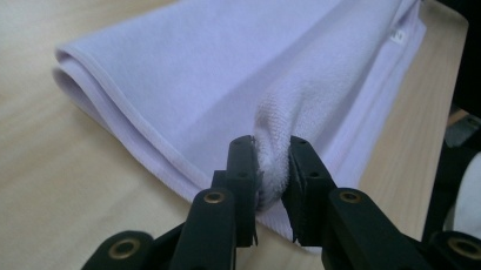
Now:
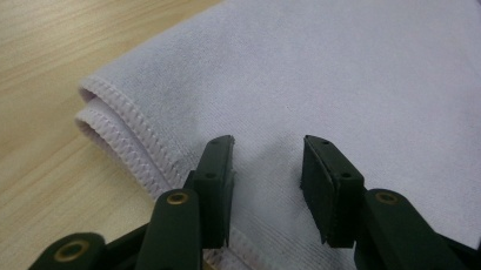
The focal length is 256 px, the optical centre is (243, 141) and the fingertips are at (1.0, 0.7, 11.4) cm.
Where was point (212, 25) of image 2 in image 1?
[160, 21]
